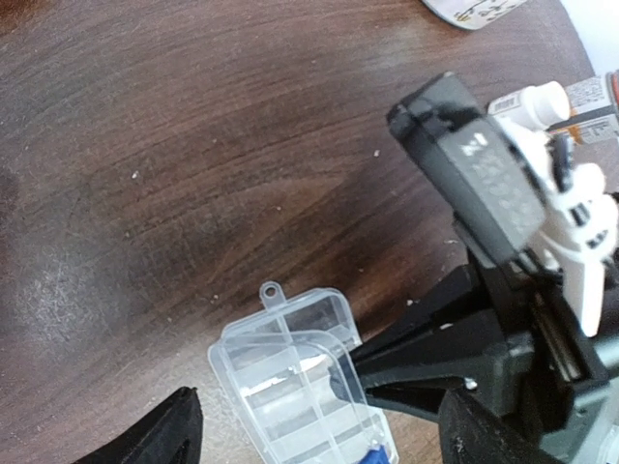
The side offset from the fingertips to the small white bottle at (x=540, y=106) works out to 14.7 cm right.
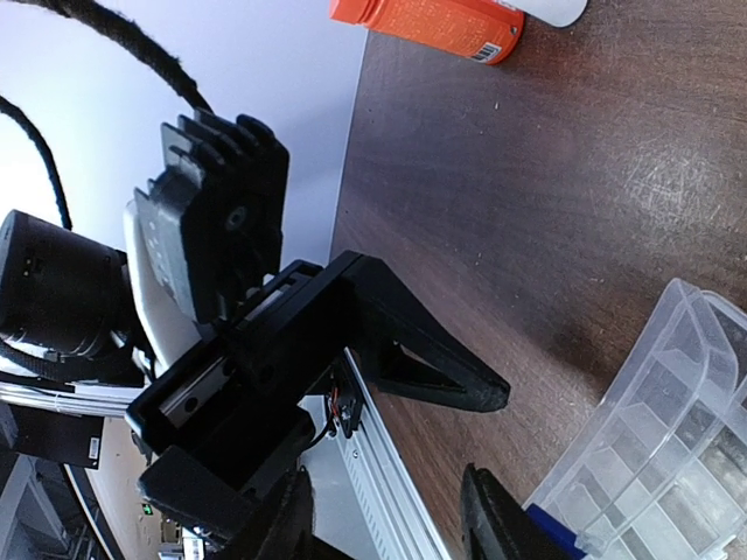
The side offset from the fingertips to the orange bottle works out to 5.4 cm right.
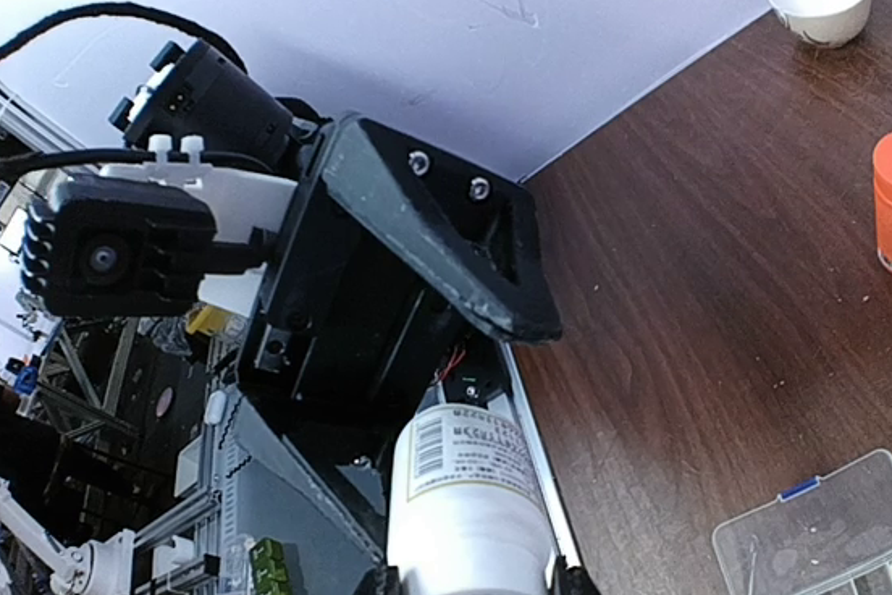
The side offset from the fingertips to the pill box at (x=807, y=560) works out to 21.8 cm right.
